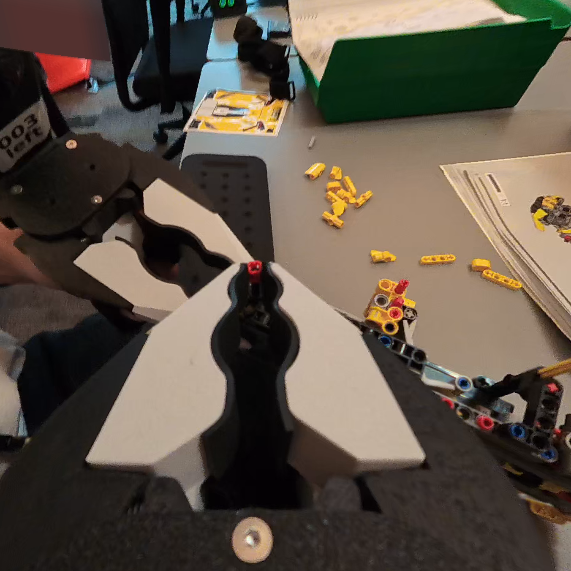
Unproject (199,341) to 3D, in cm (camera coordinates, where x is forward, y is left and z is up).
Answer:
(9.0, 2.4, -1.6)

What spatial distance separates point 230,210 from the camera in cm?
34.6

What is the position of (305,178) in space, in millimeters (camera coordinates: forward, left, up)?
(419, -20, 127)

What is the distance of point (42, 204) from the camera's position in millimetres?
174

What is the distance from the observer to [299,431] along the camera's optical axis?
6.8 cm

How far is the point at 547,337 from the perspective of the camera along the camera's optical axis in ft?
0.954

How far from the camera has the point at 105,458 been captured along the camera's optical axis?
0.060 m

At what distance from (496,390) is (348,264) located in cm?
19.2

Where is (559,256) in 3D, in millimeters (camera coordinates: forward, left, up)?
(335, -246, 24)

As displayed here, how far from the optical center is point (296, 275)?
32.6 centimetres

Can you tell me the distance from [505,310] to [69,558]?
1.117 ft

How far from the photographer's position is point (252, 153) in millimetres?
450

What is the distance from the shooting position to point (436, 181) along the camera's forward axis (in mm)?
416

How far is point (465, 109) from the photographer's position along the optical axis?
0.507 metres

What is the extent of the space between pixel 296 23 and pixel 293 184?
0.304 meters
